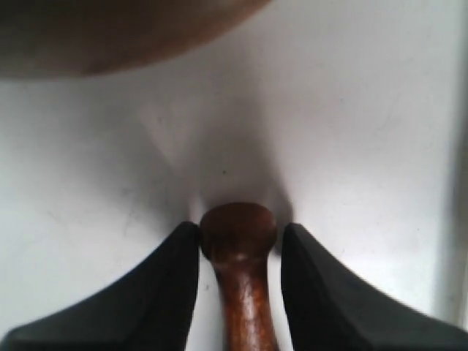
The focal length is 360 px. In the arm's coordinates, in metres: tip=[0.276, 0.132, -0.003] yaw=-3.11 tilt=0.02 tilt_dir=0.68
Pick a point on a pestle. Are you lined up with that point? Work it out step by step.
Pestle: pixel (240, 230)
Spot straight below the gripper: (237, 262)
Gap right in the picture ≈ 0.000 m
Gap up in the picture ≈ 0.015 m
Picture right, in the arm's axes = (cos(yaw), sin(yaw)) = (cos(-3.11), sin(-3.11)) = (-1.000, -0.032)
Picture up, in the arm's axes = (-sin(yaw), cos(yaw)) = (0.032, -1.000)
Move = gap right × picture right + gap up × picture up = 0.000 × (-1.000, -0.032) + 0.015 × (0.032, -1.000) = (0.000, -0.015) m
Goal = tip + move = (0.276, 0.132) + (0.000, -0.015) = (0.276, 0.117) m
Distance to move = √(0.000² + (-0.015)²) = 0.015 m
Lined up (within 0.02 m)? 0.015 < 0.02, so yes
